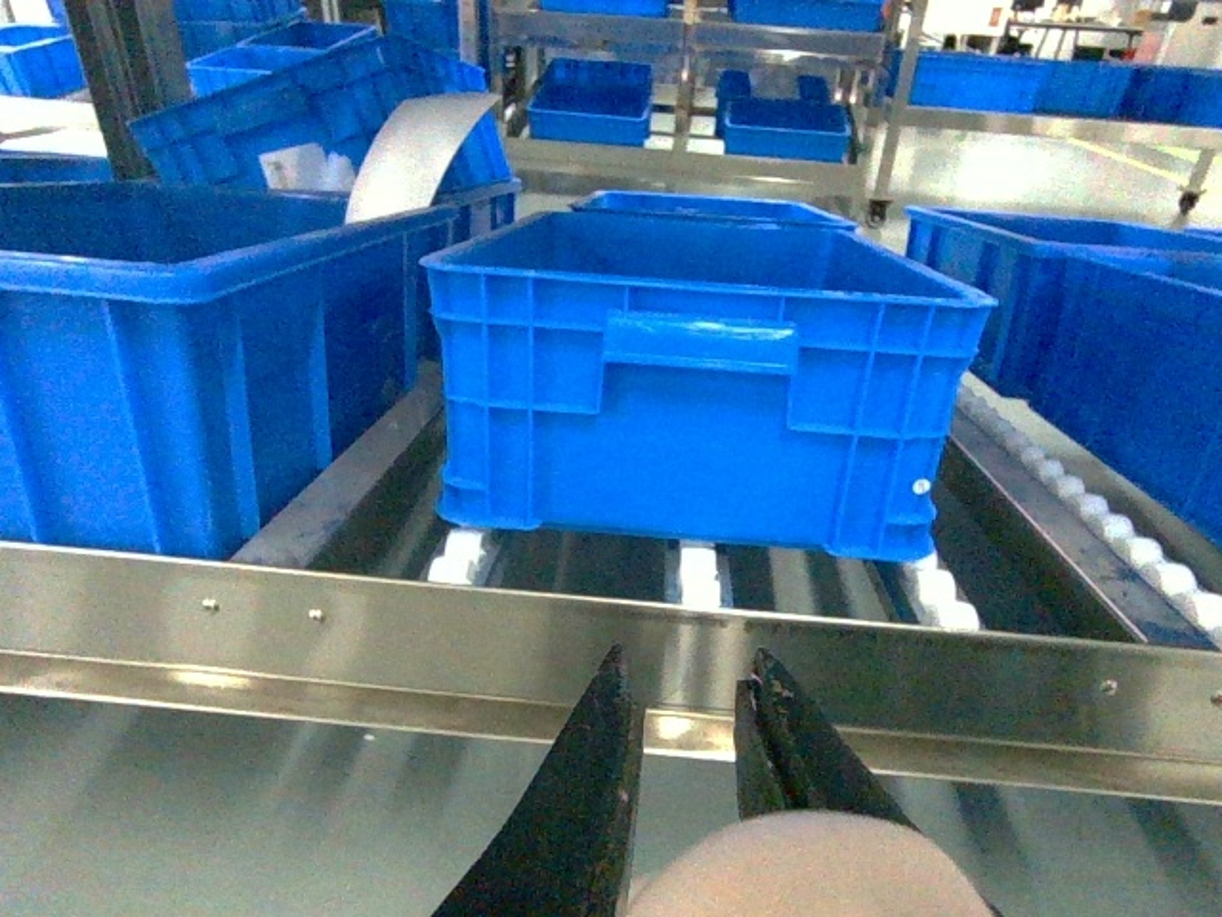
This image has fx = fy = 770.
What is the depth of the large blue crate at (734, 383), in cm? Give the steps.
True size ≈ 28.4 cm
Edges: (443, 360), (953, 401)
Size in the image = √((953 - 443)² + (401 - 360)²) = 512 px
Distance = focal length × true size / size in the image = 770 × 28.4 / 512 = 42.7 cm
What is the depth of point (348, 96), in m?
0.769
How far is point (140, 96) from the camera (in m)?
0.924
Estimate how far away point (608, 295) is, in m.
0.401
